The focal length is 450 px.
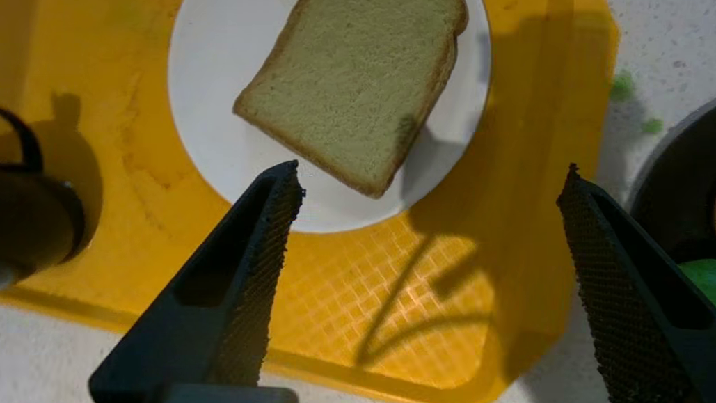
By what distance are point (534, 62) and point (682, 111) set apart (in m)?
0.087

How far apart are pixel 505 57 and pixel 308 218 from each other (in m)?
0.153

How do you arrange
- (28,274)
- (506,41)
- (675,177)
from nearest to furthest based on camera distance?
(675,177) < (506,41) < (28,274)

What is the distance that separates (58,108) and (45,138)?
0.023 m

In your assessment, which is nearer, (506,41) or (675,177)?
(675,177)

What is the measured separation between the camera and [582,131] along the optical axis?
9.10 inches

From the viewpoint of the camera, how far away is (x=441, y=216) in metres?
0.273

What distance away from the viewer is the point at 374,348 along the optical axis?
11.12 inches

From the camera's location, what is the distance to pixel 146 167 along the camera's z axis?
0.315m

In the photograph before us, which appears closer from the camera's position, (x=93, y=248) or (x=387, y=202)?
(x=387, y=202)

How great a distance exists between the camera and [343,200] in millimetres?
271

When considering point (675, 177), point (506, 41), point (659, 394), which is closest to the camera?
point (659, 394)

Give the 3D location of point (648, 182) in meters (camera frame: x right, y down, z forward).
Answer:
(0.159, -0.010, 0.233)

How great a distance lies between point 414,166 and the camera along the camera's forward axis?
259mm

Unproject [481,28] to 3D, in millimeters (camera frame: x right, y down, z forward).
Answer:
(71, -98, 251)

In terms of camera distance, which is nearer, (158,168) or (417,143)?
(417,143)

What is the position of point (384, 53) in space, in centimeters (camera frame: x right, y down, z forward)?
(1.5, -8.2, 25.0)

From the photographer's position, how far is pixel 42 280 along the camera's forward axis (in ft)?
1.096

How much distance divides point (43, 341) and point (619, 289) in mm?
387

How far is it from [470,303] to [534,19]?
6.86 inches

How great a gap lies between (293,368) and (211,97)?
0.179m

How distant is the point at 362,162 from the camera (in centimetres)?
25.5

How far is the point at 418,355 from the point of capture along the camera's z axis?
0.907 ft
